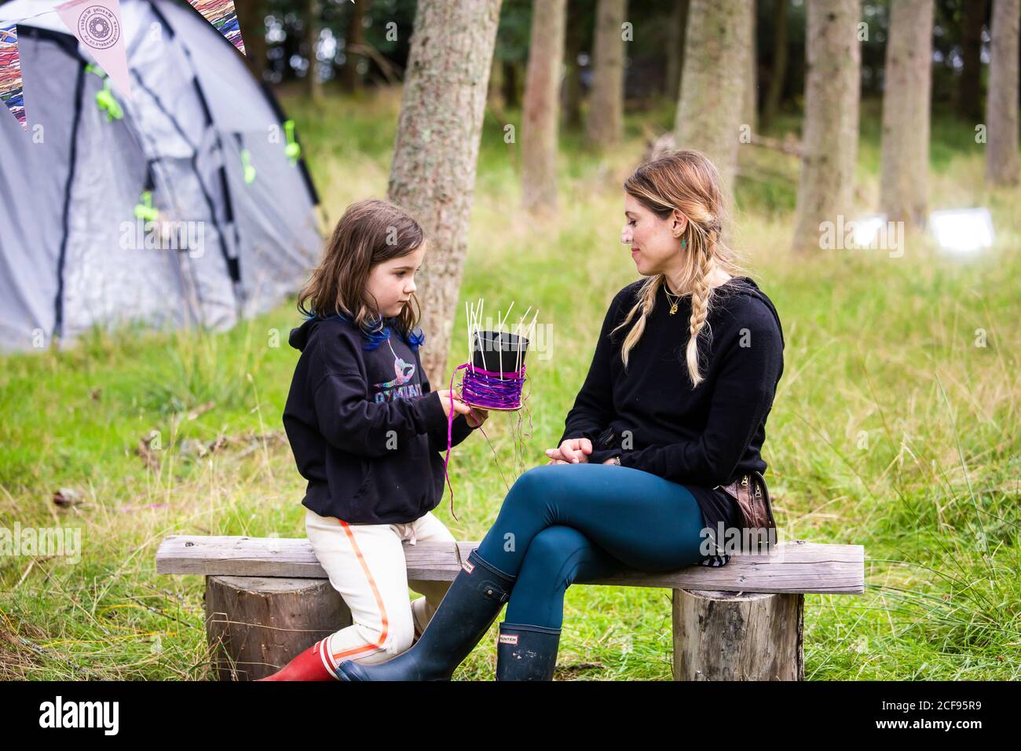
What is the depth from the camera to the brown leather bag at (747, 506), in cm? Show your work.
Edges: (742, 475), (768, 549)
True span parallel to the image plane: about 21.7 cm
Span in the image = sqrt((768 - 742)^2 + (549 - 475)^2) = 78 px
Focal length: about 1040 px
Depth = focal length * true span / span in the image = 1040 * 21.7 / 78 = 289.3 cm
